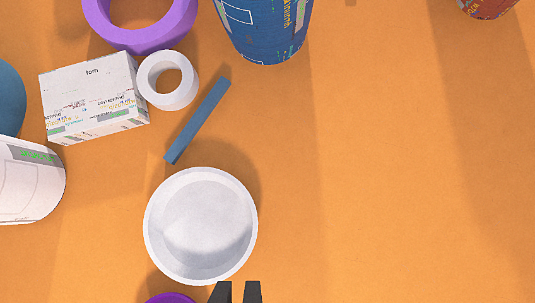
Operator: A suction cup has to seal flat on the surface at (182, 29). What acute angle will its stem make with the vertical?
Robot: ~90°.
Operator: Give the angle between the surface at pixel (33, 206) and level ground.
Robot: ~90°.
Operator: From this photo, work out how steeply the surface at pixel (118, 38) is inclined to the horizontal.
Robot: ~0°.
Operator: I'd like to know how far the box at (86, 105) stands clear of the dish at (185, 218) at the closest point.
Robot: ~0.06 meters.
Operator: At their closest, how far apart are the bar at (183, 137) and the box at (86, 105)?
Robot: ~0.03 meters.
